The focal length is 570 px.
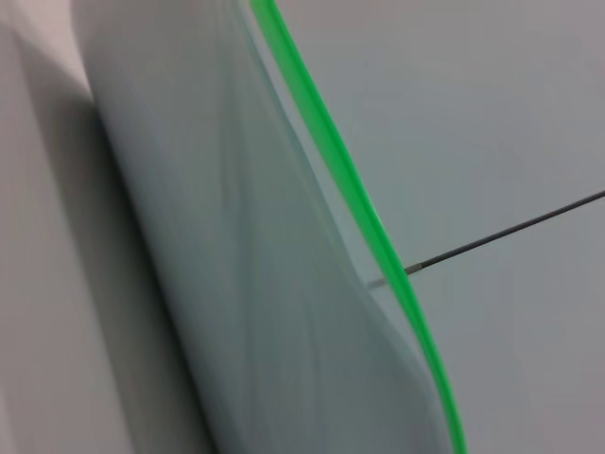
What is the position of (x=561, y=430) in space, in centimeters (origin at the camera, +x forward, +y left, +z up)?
(36.4, -15.9, -12.7)

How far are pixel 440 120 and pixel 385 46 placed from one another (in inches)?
2.82

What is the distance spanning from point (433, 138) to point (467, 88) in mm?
48

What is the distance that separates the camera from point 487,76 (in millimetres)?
427

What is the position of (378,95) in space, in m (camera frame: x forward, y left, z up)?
(0.424, -0.051, 0.099)

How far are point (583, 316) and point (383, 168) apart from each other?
16.5 centimetres

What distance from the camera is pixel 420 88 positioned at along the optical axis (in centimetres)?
42.7

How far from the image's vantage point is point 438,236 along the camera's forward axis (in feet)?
1.30

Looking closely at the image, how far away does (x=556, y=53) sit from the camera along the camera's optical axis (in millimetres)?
426

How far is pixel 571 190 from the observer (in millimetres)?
404

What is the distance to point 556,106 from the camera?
418 mm

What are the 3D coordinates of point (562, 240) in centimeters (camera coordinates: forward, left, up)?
(39.5, -17.4, -0.8)

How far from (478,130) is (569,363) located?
170mm

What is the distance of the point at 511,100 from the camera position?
1.384 ft

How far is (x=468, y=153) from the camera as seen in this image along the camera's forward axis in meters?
0.41

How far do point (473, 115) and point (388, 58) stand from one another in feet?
0.25

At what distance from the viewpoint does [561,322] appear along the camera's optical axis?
1.243ft

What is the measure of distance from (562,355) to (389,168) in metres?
0.17
